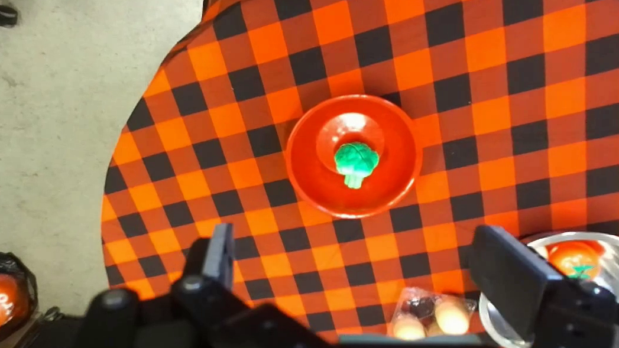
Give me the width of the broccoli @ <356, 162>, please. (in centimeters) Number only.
5.1

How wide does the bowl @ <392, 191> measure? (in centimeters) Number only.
16.2

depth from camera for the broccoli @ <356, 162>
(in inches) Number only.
21.2

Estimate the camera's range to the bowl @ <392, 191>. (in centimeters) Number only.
55.7

